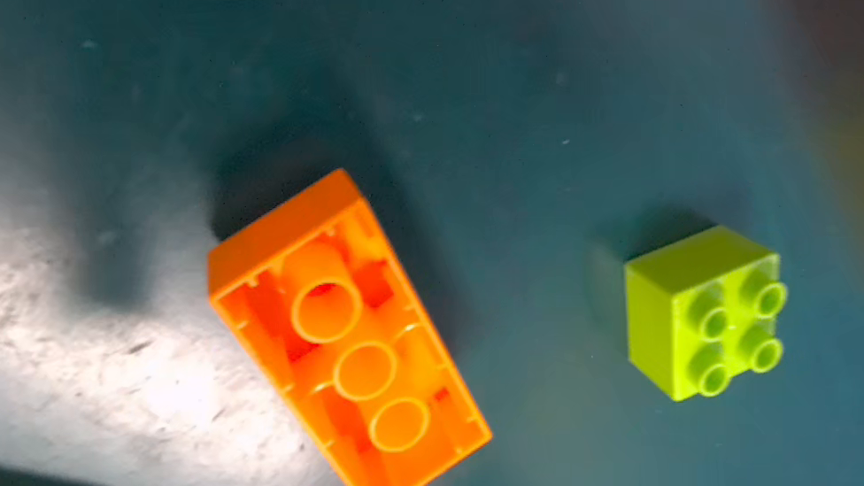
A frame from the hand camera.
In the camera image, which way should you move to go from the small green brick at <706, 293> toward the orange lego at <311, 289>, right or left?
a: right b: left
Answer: b
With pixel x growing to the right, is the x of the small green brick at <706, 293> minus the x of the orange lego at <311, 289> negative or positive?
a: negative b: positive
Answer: b
